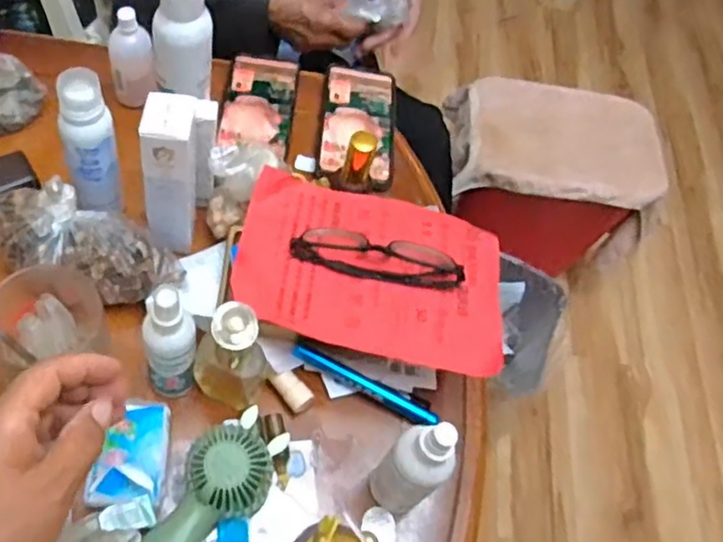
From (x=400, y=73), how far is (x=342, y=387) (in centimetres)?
138.9

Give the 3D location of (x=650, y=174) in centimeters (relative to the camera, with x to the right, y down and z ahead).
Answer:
(50.1, -17.9, 131.3)

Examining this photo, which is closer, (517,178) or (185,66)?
(185,66)

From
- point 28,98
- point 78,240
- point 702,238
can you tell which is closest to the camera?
point 78,240

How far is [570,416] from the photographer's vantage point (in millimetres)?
1430

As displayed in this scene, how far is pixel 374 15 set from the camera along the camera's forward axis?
2.822 ft

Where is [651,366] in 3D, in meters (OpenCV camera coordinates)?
(0.572, 0.190, 1.523)

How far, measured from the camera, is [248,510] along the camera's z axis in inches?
19.15

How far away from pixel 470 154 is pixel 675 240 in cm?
69.2

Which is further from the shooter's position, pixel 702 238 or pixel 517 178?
pixel 702 238

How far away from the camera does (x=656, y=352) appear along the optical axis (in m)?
1.542

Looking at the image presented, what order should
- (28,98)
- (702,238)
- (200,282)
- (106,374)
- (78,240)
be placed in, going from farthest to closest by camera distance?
(702,238) > (28,98) > (200,282) > (78,240) > (106,374)

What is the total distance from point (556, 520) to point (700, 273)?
0.695 meters

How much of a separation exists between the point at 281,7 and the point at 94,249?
48.6 cm

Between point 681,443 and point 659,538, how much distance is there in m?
0.196

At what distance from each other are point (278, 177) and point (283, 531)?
28.1 centimetres

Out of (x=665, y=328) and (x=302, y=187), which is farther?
(x=665, y=328)

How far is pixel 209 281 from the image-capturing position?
551mm

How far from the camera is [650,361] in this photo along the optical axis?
5.016 feet

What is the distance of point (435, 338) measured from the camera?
1.698 ft

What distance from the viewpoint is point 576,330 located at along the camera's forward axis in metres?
1.528

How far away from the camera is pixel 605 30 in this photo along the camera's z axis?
2096mm

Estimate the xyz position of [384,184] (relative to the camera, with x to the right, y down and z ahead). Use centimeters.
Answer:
(1.7, -8.6, 66.6)
